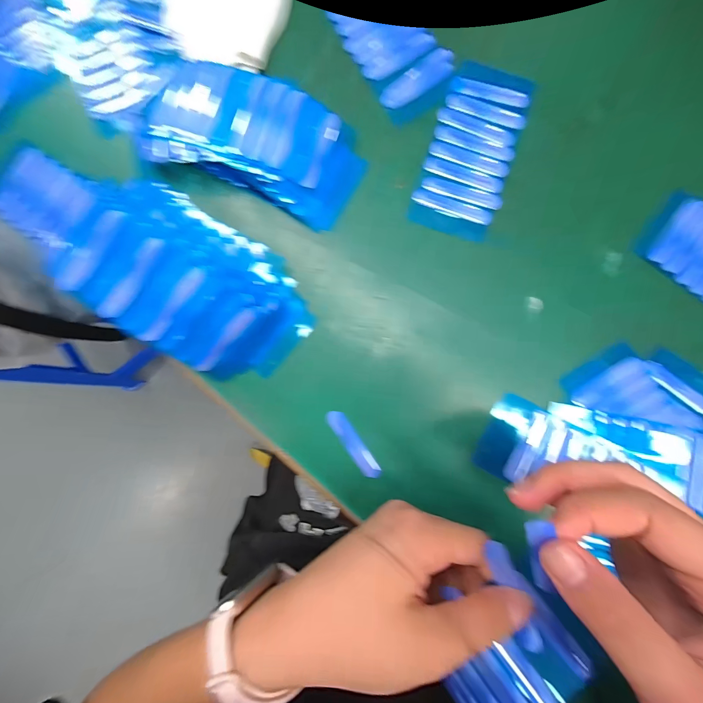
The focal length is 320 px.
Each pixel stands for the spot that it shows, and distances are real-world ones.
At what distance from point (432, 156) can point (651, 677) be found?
27.1 cm

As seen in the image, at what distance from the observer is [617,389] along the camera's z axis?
0.211 m

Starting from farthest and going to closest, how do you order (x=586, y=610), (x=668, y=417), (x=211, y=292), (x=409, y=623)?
1. (x=668, y=417)
2. (x=211, y=292)
3. (x=409, y=623)
4. (x=586, y=610)

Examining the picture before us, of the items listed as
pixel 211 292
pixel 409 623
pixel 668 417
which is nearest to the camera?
pixel 409 623

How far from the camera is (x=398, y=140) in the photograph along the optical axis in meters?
0.220

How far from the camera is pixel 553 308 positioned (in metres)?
0.216

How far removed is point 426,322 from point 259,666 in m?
0.211

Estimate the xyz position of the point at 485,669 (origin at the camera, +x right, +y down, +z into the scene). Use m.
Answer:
(0.064, 0.153, 0.151)

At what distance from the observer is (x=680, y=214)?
0.215 meters

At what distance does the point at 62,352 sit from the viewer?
76.7 cm

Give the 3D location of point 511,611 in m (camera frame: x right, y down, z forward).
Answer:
(0.075, 0.121, 0.147)

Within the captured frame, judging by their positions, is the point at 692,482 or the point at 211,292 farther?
the point at 692,482

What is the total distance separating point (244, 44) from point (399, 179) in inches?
5.52

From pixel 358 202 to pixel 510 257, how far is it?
4.43 inches

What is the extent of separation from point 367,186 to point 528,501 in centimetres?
20.7

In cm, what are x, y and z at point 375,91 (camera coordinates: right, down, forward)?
(1.7, -18.3, 22.2)

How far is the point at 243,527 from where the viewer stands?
416 mm

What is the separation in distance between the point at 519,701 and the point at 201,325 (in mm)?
248

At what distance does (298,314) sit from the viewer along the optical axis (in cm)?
22.0

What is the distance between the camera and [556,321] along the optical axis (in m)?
0.216

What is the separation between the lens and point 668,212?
215mm

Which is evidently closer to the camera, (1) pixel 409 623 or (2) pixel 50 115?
(1) pixel 409 623
